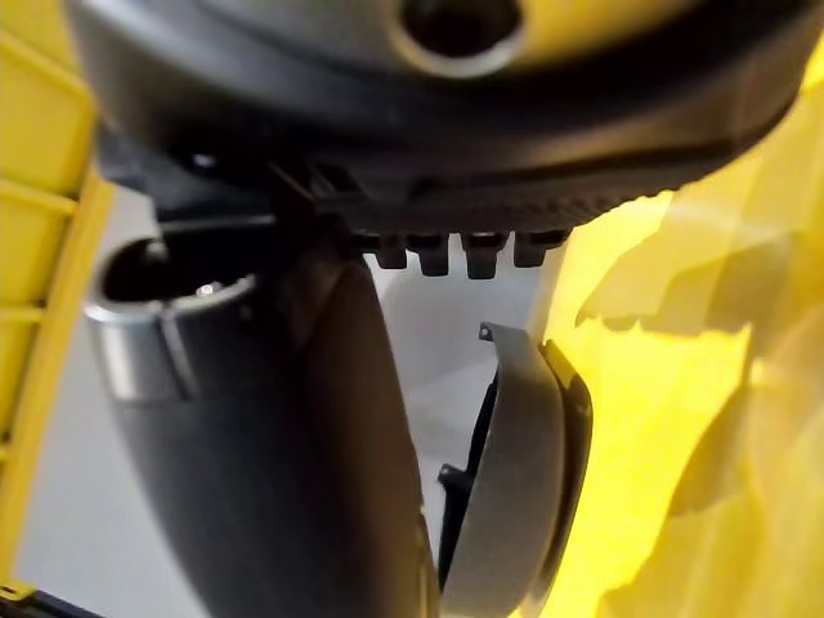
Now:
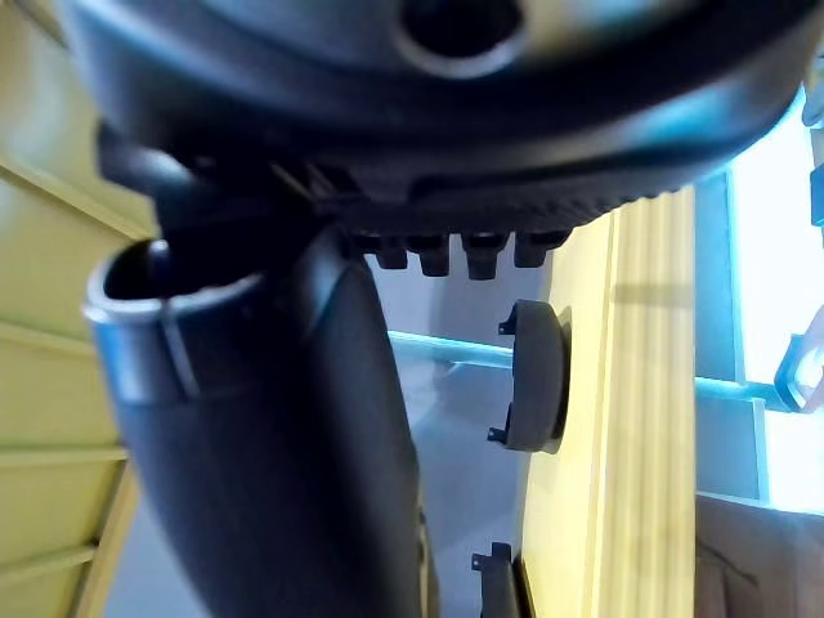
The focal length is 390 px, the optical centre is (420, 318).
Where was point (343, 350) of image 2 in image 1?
on the gripper
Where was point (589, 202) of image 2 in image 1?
on the gripper
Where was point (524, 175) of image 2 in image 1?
on the gripper
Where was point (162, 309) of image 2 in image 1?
on the gripper
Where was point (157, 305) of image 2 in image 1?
on the gripper
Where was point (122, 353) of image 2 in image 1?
on the gripper
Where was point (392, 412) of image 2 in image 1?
on the gripper
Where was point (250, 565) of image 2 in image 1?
on the gripper
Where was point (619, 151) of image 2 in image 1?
on the gripper
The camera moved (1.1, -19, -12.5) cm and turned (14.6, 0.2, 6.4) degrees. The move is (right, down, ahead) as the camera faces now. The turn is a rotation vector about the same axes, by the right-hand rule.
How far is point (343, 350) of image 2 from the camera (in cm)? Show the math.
In image 1: it moves with the camera, so can't triangulate
Estimated depth ≈ 6.1 cm
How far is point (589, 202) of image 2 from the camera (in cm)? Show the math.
In image 1: it moves with the camera, so can't triangulate
Estimated depth ≈ 7.0 cm
